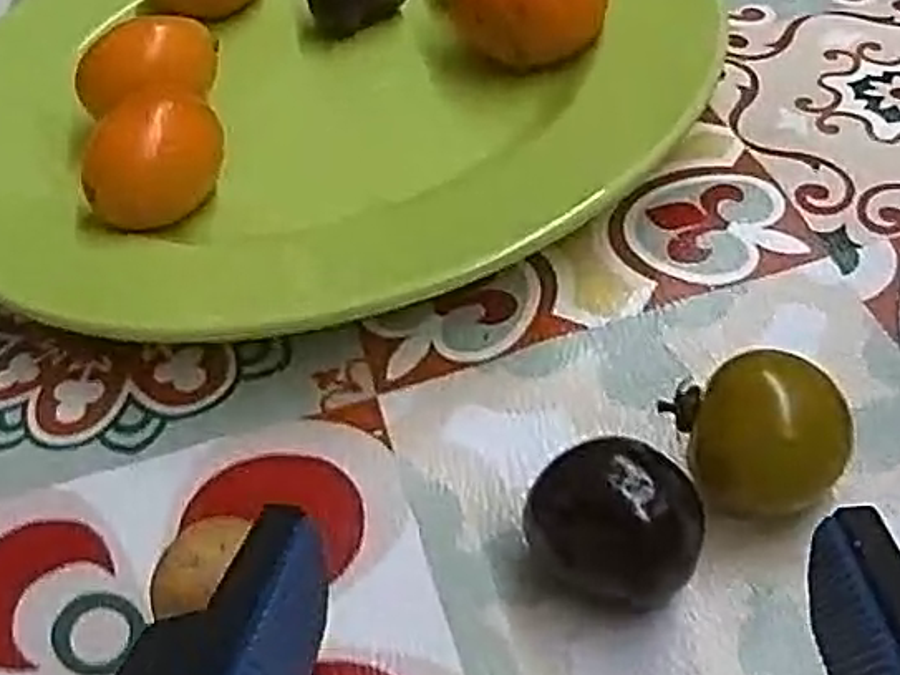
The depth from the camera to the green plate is 23.7 centimeters.
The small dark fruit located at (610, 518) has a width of 2.7 centimeters.
